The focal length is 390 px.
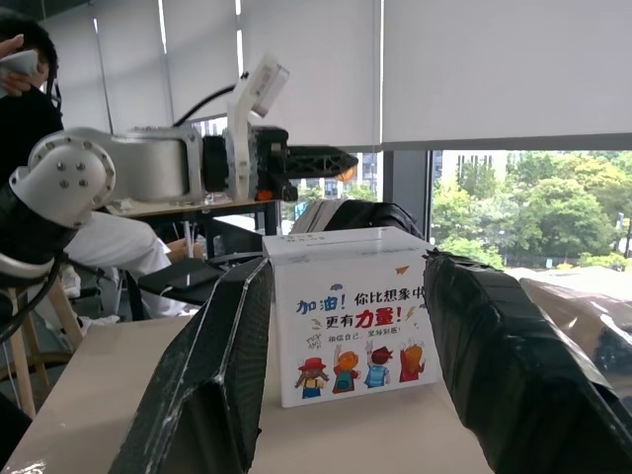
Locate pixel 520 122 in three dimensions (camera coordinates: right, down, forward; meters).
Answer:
(0.418, -0.231, 0.767)

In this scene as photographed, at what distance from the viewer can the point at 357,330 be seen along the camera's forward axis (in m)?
0.34

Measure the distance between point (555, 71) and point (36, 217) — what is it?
0.83 m

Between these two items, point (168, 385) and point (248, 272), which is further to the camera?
point (248, 272)

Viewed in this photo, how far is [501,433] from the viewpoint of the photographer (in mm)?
65

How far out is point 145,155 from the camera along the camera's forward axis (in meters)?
0.28

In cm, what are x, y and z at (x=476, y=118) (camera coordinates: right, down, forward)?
(35.9, -25.9, 83.6)

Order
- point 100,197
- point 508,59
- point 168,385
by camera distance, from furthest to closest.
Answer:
point 508,59 > point 100,197 > point 168,385

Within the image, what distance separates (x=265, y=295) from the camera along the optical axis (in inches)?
3.68

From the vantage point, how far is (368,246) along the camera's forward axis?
377 millimetres

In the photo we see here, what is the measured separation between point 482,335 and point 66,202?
0.29 metres

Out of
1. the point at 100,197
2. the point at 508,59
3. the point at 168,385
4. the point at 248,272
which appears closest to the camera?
the point at 168,385

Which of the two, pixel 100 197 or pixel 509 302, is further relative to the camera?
pixel 100 197

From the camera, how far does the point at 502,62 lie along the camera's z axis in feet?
2.56

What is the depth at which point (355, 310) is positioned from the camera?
13.40 inches

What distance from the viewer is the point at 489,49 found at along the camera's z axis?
79.8cm

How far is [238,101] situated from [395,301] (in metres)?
0.21

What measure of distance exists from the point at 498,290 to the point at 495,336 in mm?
11

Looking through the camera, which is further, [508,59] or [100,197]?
[508,59]

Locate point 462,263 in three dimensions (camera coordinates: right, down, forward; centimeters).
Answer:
(3.3, 0.5, 8.6)

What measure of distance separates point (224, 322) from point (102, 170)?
24.8 centimetres

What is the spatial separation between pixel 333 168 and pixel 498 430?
284 millimetres

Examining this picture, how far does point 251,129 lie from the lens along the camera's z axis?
1.007 feet
